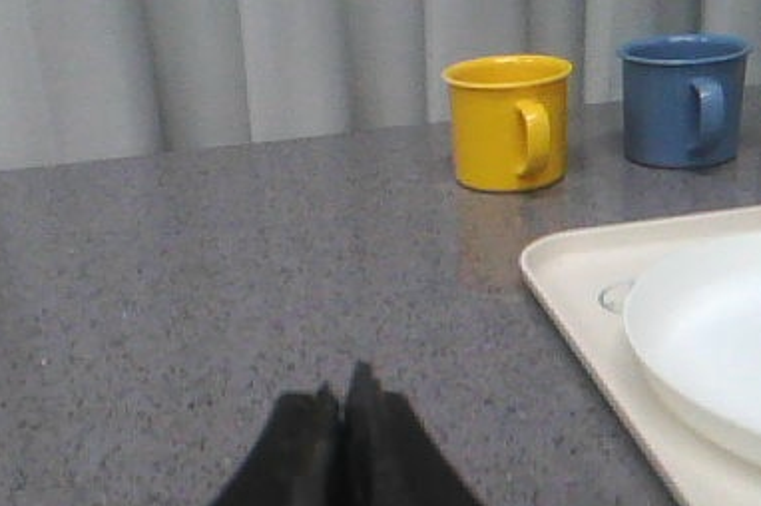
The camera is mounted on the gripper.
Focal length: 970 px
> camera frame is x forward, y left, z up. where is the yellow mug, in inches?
(22.2, -3.6, 3.3)
